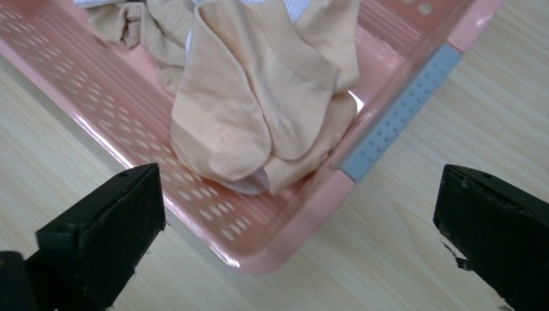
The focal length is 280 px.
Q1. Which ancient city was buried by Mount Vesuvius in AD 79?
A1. Pompeii

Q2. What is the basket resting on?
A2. a light wood-look surface

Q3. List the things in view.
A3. socks, pink basket with a grey handle, wood-look surface, black gripper fingers

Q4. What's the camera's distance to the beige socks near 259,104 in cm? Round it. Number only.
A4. 18

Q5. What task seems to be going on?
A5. The gripper seems to be handling laundry at a basket.

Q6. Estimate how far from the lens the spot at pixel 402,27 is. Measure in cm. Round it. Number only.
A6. 21

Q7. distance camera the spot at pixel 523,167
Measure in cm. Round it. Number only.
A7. 20

